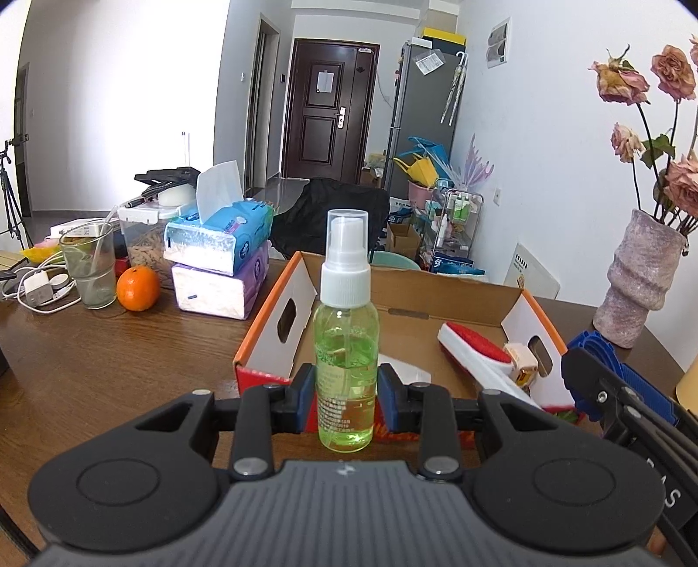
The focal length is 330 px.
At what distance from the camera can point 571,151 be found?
37.90 inches

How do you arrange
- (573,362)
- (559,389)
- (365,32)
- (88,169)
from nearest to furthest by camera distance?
(573,362), (559,389), (88,169), (365,32)

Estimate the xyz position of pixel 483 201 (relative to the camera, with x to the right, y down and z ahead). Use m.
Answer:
(0.840, -0.553, 1.844)

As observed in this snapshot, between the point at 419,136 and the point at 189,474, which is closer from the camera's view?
the point at 189,474

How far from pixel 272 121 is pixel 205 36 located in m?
1.860

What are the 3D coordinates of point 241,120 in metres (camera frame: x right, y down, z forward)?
(-1.040, -1.662, 2.749)

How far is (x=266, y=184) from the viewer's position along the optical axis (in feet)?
12.809

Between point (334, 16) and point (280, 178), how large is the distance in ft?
8.247

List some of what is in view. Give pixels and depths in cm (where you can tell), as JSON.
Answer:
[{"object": "green spray bottle", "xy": [346, 345], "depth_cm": 13.6}, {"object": "glass", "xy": [87, 271]}, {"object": "pink vase", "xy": [641, 279]}, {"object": "red-and-white brush", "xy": [476, 353], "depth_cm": 29.4}, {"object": "red cardboard box", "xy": [279, 325], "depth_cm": 32.5}, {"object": "blue cap", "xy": [596, 345], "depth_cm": 15.2}]

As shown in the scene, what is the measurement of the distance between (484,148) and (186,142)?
2256 mm

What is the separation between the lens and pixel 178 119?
6.947ft

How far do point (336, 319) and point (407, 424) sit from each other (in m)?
0.055

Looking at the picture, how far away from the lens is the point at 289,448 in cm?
25.3

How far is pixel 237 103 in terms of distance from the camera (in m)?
2.535

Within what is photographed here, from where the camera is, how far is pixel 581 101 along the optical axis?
0.848m

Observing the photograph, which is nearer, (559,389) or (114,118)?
(559,389)

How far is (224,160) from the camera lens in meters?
2.600

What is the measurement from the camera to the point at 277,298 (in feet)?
1.083
